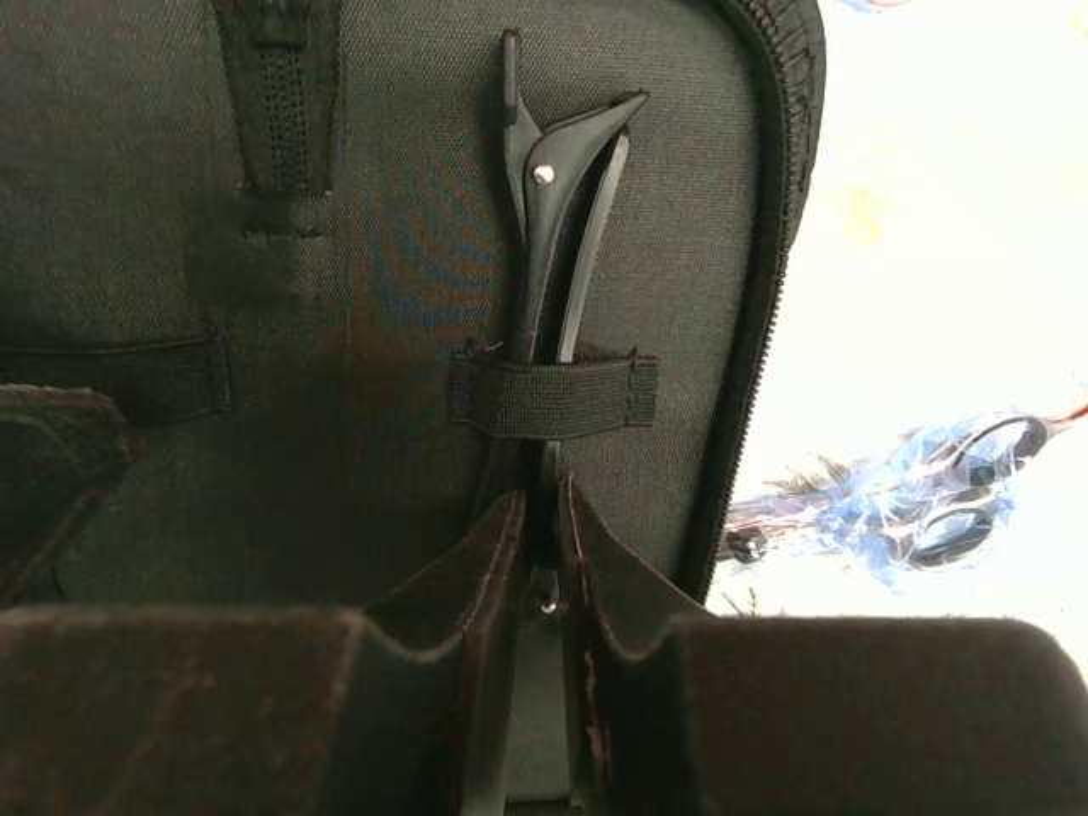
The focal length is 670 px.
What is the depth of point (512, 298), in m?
0.132
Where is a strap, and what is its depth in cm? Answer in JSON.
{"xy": [512, 400], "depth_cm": 12.9}
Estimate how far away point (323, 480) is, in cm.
13.8
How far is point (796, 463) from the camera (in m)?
0.171
